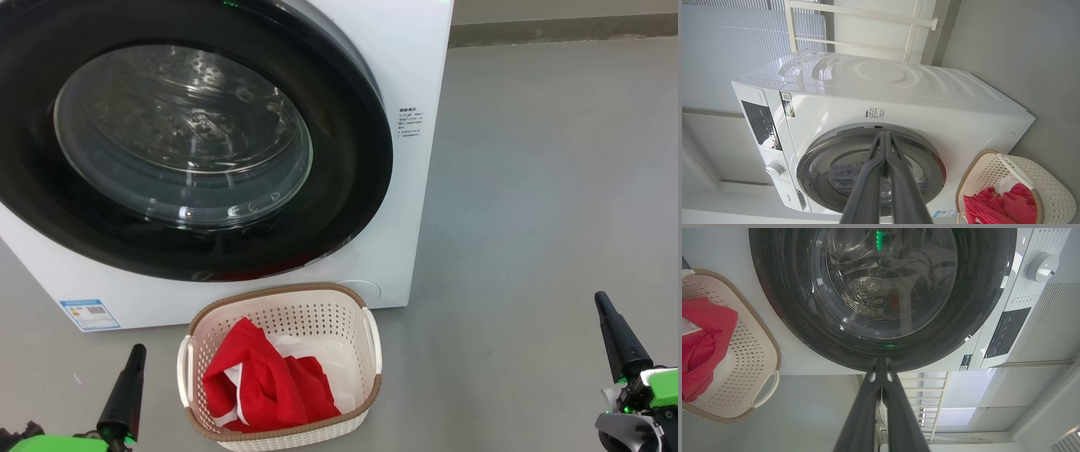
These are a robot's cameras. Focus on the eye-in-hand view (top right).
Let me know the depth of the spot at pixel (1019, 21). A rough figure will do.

roughly 535 millimetres

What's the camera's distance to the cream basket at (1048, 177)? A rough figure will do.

roughly 359 millimetres

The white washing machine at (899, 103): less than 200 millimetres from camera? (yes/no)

no

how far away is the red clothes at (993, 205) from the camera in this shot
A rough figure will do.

roughly 467 millimetres

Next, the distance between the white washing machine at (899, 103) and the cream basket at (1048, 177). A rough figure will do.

roughly 418 millimetres

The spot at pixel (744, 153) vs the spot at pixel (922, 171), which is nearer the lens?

the spot at pixel (922, 171)

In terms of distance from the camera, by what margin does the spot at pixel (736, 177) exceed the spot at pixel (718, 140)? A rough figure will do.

roughly 251 millimetres

